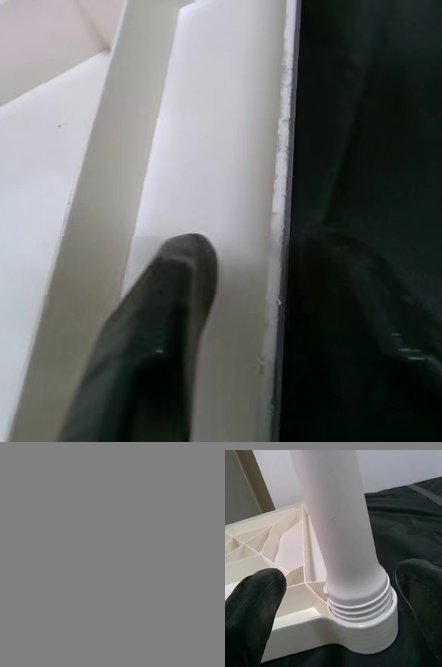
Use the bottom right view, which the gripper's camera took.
point (379, 637) or the leg at (336, 515) farther away:
point (379, 637)
point (331, 632) z-depth (mm):
150
point (331, 615) depth from viewpoint (mm):
143
real distance point (379, 637) to the leg at (336, 515) (mm):
88
distance point (366, 605) to point (347, 506) (mm):
63
range point (380, 577) to point (331, 615) (mm):
46
point (415, 585)/point (347, 506) farther from lens:
point (347, 506)
point (366, 605) camera distance (mm):
126
